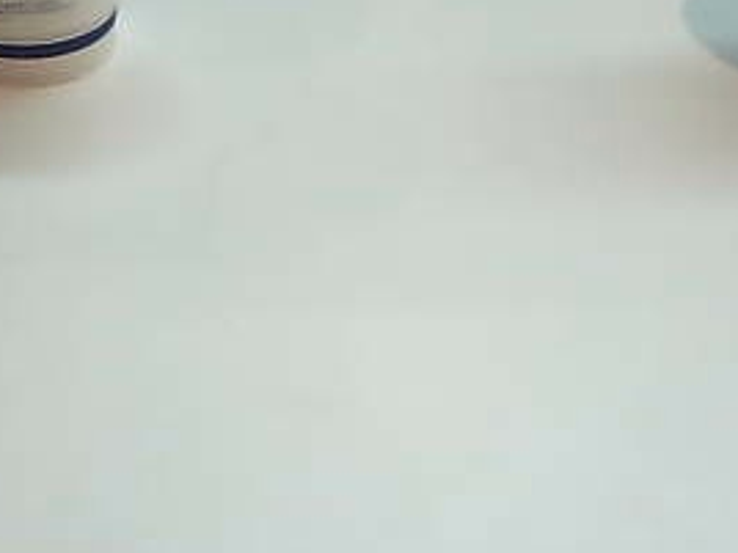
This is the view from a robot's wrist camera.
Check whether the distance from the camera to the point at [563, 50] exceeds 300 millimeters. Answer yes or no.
yes

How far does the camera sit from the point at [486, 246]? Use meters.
0.329 meters

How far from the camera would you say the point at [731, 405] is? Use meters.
0.290 meters

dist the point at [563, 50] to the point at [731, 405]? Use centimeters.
15.9 centimeters

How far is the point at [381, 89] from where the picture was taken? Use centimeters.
38.5 centimeters

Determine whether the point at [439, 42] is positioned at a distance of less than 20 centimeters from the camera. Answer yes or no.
no

